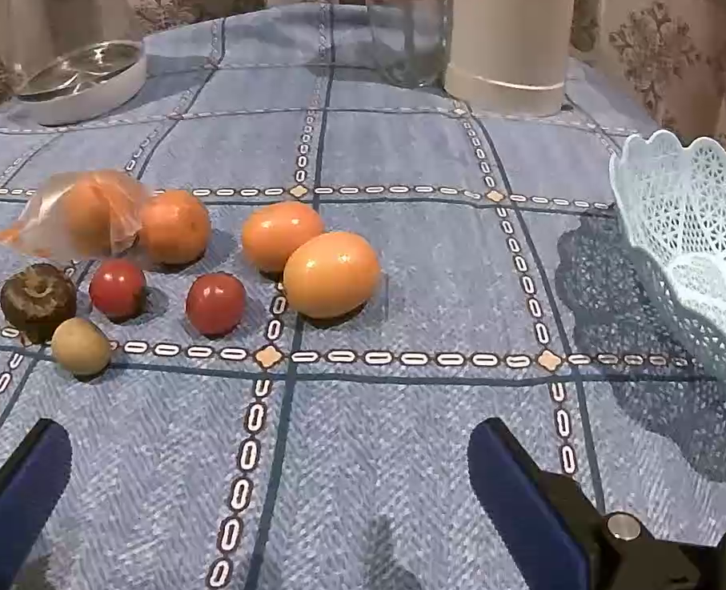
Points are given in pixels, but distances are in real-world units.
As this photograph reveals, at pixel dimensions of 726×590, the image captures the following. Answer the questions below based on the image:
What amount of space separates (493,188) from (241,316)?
18.8 centimetres

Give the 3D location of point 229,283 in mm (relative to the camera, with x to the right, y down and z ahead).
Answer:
(-60, -5, 216)

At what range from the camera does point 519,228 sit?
0.284m

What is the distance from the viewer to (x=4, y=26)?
394 millimetres

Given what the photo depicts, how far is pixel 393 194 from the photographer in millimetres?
302

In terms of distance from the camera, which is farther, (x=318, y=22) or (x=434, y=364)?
(x=318, y=22)

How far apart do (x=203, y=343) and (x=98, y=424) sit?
0.201 ft

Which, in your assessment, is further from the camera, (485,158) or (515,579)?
(485,158)

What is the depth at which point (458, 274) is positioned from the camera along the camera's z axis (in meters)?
0.253

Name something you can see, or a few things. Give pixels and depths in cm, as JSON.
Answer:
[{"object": "table", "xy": [349, 482], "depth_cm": 17.0}, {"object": "small greenish fruit", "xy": [82, 347], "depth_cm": 18.7}, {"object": "dark brown fruit", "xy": [38, 299], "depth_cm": 20.4}]

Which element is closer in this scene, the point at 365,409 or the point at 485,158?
the point at 365,409

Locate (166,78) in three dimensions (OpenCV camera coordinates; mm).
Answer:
(-208, -242, 474)

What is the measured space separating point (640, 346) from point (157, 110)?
43.0 centimetres

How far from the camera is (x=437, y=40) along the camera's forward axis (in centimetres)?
43.4

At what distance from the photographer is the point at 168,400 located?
0.190 m

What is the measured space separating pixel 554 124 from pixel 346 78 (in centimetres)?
20.8

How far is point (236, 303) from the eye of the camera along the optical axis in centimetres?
21.6

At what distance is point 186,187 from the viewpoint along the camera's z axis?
1.006 feet
